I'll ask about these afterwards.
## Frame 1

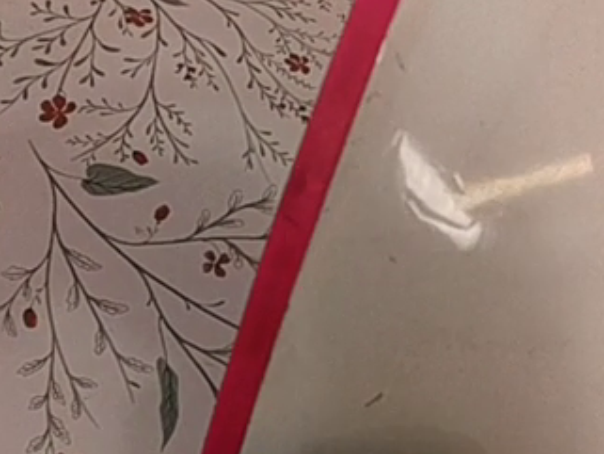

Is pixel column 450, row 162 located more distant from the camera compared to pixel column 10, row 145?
no
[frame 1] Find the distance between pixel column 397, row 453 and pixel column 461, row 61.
2.3 inches
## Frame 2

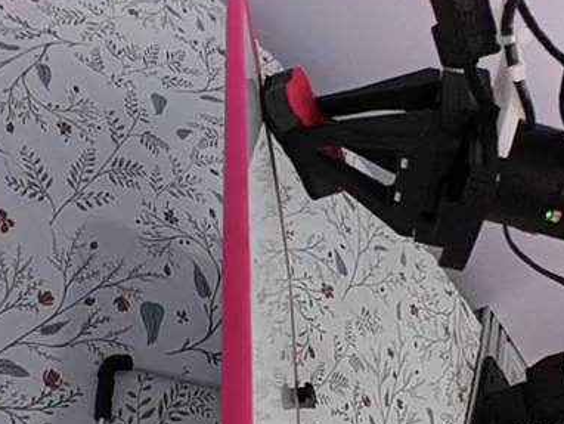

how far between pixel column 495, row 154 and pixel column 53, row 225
11.0 inches
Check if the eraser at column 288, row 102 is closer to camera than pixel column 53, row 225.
yes
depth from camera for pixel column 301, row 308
18.0 inches
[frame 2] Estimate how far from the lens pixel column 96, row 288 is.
12.7 inches
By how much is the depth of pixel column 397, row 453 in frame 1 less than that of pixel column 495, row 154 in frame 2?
4.5 inches
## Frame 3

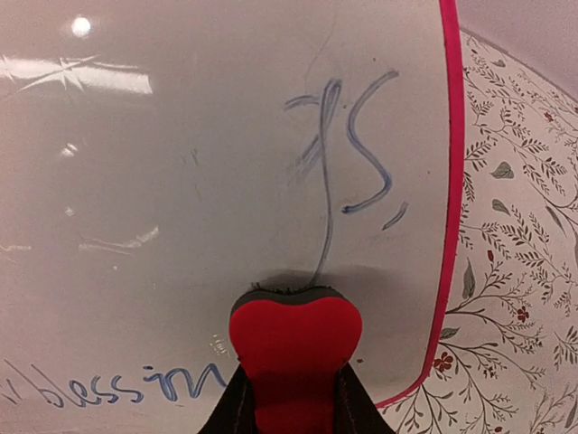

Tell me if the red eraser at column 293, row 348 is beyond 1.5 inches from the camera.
yes
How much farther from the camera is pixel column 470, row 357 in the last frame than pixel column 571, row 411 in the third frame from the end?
4.1 inches
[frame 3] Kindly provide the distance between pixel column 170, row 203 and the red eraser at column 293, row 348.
2.1 inches
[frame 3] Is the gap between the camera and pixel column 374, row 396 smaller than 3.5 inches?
no
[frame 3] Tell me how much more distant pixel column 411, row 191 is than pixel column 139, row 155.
0.8 inches
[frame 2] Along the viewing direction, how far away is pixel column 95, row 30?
18.4 inches
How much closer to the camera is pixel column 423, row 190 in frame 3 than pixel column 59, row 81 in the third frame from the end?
7.9 inches
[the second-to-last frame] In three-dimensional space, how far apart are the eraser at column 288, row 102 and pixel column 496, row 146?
3.9 inches
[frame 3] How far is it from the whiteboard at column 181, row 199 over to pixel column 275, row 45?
1.9 inches
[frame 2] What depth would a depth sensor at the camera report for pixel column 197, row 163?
18.2 inches
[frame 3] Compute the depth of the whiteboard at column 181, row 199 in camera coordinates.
3.2 inches
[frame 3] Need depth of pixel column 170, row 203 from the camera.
3.2 inches
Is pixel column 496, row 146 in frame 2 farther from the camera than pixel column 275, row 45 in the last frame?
yes
